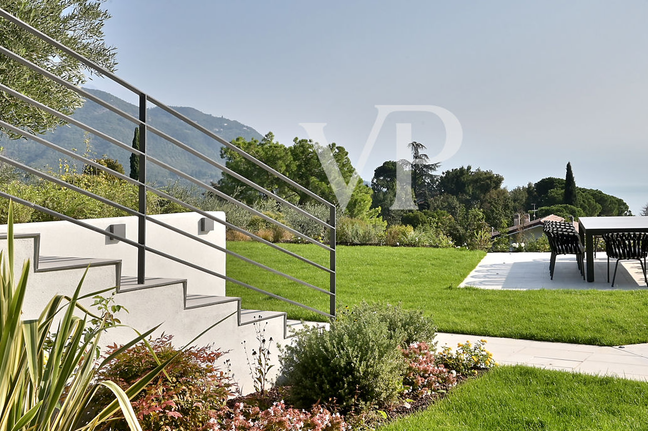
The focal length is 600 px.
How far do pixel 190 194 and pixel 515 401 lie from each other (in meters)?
6.17

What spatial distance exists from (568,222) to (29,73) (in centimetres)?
966

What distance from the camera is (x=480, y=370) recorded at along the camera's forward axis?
5.03 meters

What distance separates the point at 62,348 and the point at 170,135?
6.66ft

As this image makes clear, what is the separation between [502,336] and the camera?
6.27 metres

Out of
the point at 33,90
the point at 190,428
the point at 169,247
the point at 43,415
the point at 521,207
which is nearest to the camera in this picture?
the point at 43,415

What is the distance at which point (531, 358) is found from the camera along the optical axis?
17.7ft

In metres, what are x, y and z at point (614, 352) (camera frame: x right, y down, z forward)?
(2.76, 1.29, 5.53)

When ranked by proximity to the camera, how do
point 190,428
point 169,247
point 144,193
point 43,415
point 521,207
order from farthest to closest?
point 521,207
point 169,247
point 144,193
point 190,428
point 43,415

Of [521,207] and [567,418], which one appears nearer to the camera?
[567,418]

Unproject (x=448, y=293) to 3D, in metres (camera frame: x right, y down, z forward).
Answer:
(1.85, 1.12, 8.68)

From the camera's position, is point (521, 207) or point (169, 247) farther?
point (521, 207)

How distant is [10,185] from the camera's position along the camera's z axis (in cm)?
529

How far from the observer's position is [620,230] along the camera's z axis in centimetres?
854

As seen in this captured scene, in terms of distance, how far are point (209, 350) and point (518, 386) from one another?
7.49ft

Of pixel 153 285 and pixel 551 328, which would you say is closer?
pixel 153 285

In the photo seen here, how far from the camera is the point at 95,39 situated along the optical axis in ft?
22.9

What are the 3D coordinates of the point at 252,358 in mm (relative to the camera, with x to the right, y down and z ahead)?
(-501, 1034, 4578)

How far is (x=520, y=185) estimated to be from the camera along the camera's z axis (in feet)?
115

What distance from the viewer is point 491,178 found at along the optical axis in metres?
34.6

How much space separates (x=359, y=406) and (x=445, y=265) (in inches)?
315

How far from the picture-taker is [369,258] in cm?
1256

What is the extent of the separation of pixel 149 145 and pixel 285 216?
40.6 ft
